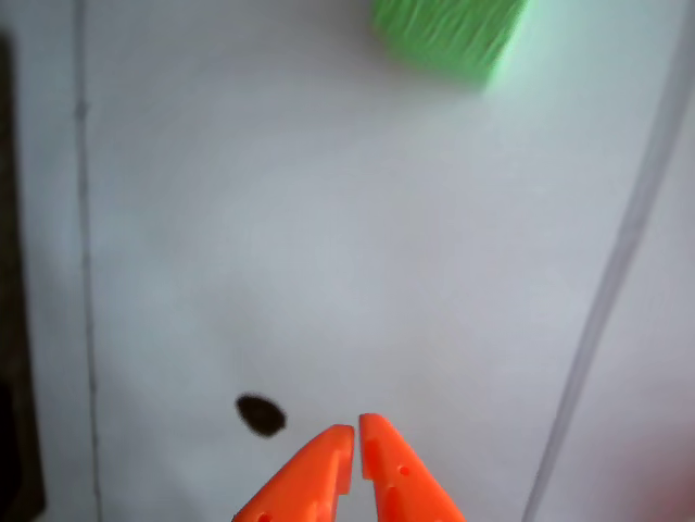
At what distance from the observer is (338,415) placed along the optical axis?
0.635 ft
